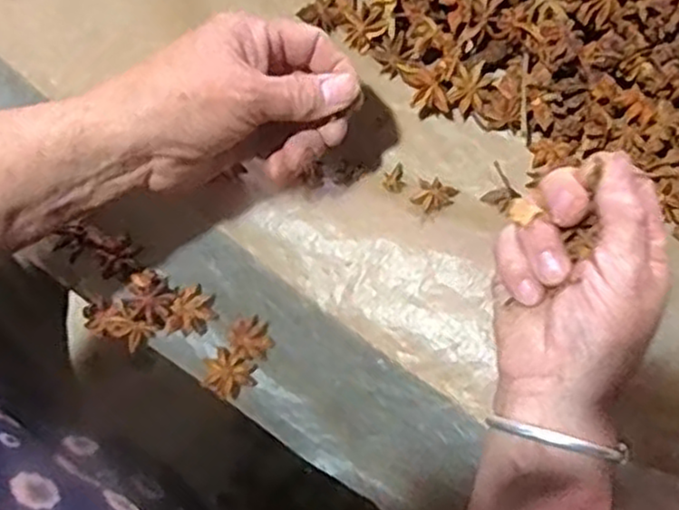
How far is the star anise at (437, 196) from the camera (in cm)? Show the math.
Endpoints: (418, 182), (453, 202)
Real size ≈ 2.3 cm
Apparent size = √((453 − 418)² + (202 − 182)²) = 40 px
Focal length ≈ 730 px
Distance = focal length × real size ÷ apparent size = 730 × 2.3 ÷ 40 = 42.0 cm
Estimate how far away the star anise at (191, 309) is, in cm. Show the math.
Endpoints: (167, 316), (217, 316)
Real size ≈ 2.9 cm
Apparent size = 217 − 167 = 50 px
Distance = focal length × real size ÷ apparent size = 730 × 2.9 ÷ 50 = 42.3 cm
